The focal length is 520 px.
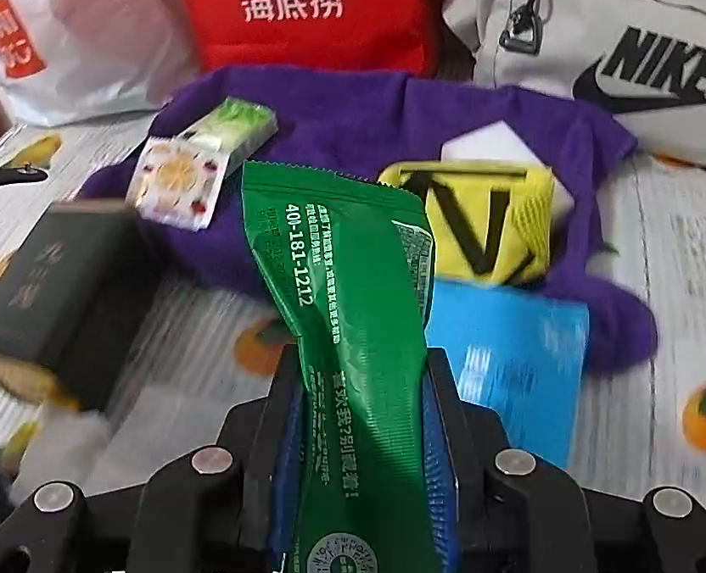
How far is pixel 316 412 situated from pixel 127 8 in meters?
0.47

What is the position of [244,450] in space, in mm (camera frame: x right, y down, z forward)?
(-19, 29, 87)

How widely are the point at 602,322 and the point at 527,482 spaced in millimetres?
190

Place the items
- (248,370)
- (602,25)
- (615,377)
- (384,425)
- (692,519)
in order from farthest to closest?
(602,25)
(248,370)
(615,377)
(384,425)
(692,519)

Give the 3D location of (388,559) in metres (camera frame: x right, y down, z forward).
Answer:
(0.007, 0.056, 0.097)

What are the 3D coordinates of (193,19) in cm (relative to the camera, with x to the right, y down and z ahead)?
(-15.7, -25.4, 44.1)

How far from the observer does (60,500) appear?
6.9 cm

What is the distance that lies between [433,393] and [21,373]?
0.762 ft

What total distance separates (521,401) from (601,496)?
0.376 ft

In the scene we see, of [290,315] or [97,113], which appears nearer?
[290,315]

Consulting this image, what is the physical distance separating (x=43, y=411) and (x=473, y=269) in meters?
0.25

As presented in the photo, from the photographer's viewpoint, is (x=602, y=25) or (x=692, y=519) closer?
(x=692, y=519)

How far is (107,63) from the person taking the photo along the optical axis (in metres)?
0.43

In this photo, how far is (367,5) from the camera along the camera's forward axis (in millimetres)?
386

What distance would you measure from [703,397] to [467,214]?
0.17 m

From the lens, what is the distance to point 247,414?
0.318 ft

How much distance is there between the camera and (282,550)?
74 millimetres

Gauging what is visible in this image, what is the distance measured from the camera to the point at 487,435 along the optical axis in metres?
0.09

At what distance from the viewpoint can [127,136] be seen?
0.46 m

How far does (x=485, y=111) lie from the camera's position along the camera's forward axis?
14.35 inches

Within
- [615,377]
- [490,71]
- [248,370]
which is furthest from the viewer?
[490,71]

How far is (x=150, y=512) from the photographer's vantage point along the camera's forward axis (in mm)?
69

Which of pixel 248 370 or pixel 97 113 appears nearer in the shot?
pixel 248 370
